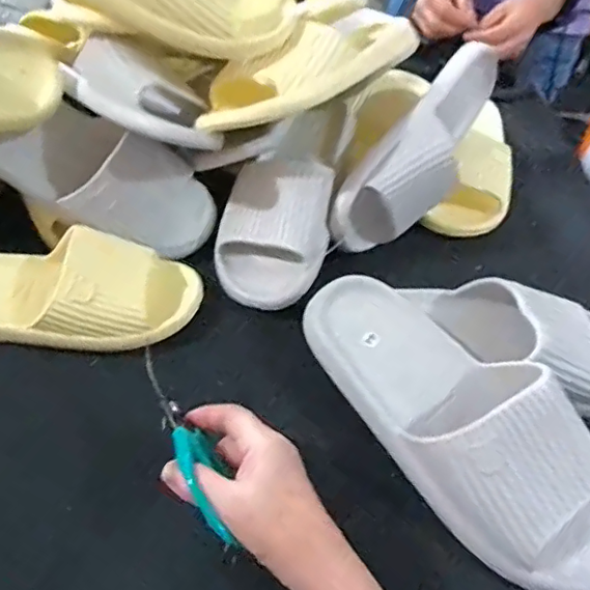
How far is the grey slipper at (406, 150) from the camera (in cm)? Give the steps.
Edge pixels: (497, 61), (336, 244)
Real size parallel to the image plane ≈ 24.5 cm
Size in pixels = √((497 − 336)² + (244 − 61)²) = 244 px
Focal length ≈ 580 px
Distance from the camera = focal length × real size ÷ size in pixels = 580 × 24.5 ÷ 244 = 58.2 cm
